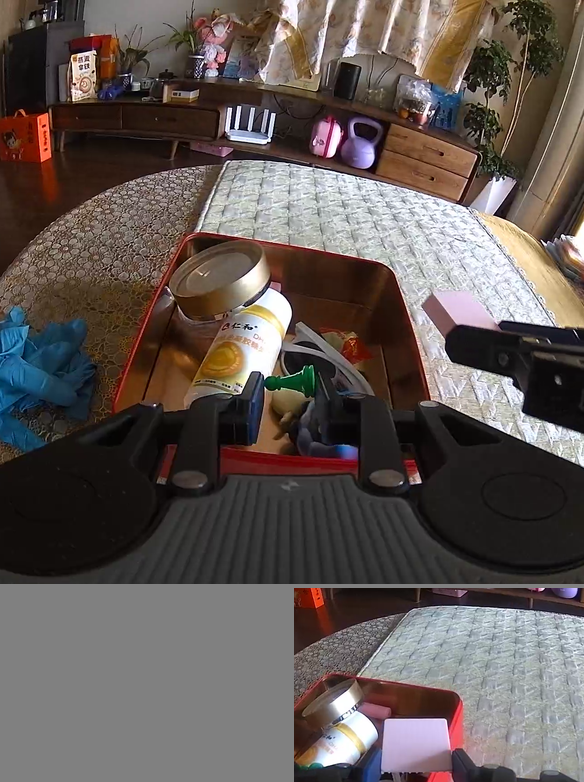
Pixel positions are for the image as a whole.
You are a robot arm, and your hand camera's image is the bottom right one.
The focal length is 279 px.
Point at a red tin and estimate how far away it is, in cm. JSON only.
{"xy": [455, 717], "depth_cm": 26.1}
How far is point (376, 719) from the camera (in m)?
0.34
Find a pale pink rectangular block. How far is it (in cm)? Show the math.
Location: (416, 744)
Endpoints: (381, 745), (450, 745)
Span in pixels = 450 − 381 = 69 px
Real span ≈ 3.7 cm
Depth = focal length × real span / span in pixels = 279 × 3.7 / 69 = 15.0 cm
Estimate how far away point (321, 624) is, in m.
1.85
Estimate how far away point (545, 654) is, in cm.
43.2
